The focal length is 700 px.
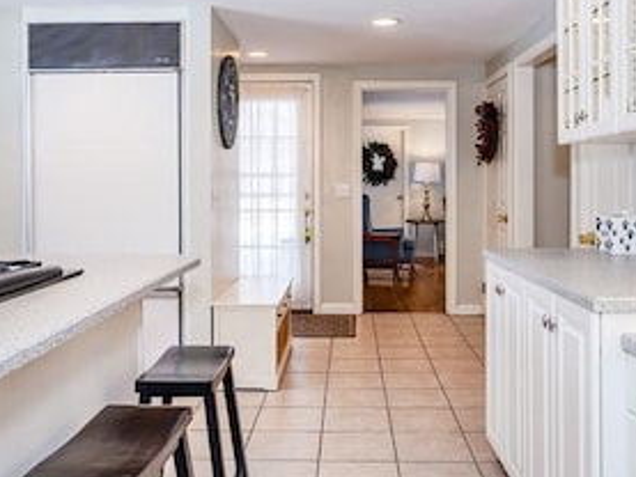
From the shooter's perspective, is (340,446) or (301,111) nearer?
(340,446)

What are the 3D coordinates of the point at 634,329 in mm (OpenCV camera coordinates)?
(786, 219, 1751)

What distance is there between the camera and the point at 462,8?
399cm

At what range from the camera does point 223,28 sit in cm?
439

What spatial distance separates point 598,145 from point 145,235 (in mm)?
2506

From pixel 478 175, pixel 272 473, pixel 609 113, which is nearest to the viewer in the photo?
pixel 609 113

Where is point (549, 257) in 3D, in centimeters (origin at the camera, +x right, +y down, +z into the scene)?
(87, 7, 263)

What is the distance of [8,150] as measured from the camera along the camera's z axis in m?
4.12

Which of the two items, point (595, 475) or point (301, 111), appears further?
point (301, 111)

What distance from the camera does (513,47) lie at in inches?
198

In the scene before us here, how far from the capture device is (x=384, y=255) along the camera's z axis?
7.96 m

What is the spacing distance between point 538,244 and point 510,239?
0.64ft

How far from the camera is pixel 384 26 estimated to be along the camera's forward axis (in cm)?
447

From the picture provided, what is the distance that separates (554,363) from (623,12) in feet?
3.79

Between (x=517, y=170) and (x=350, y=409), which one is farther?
(x=517, y=170)

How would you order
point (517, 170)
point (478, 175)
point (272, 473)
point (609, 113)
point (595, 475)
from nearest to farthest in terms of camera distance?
point (595, 475), point (609, 113), point (272, 473), point (517, 170), point (478, 175)

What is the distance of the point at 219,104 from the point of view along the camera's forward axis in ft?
13.8

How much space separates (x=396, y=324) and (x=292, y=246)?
1149 millimetres

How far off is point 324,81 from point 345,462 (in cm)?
378

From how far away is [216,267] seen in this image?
434 cm

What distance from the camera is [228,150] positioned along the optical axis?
15.4ft

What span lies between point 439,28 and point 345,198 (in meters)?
1.98

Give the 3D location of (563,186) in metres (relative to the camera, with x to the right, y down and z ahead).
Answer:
(1.81, -0.39, 5.10)
